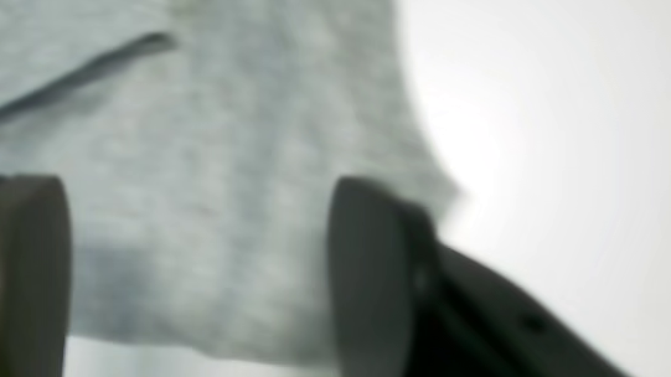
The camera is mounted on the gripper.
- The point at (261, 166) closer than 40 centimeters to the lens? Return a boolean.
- True
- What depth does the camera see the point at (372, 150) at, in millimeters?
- It's 184 millimeters away.
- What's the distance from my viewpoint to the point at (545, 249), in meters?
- 0.186 meters or so.
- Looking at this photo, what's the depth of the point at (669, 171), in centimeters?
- It's roughly 18.6 centimeters from the lens.
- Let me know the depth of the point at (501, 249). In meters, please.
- About 0.186 meters from the camera.
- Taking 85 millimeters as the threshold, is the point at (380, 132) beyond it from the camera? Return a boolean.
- True
